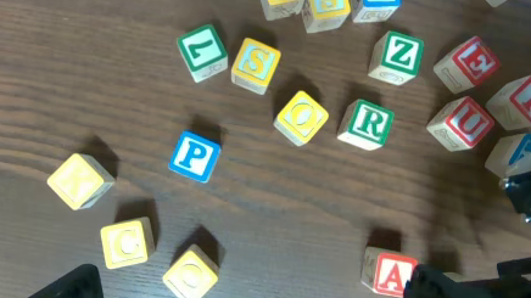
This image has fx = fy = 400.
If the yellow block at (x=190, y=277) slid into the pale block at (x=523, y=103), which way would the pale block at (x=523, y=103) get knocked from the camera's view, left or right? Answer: right
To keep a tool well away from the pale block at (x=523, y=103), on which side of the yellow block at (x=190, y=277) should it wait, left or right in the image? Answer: left
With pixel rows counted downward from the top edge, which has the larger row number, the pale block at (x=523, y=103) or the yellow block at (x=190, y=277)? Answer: the yellow block
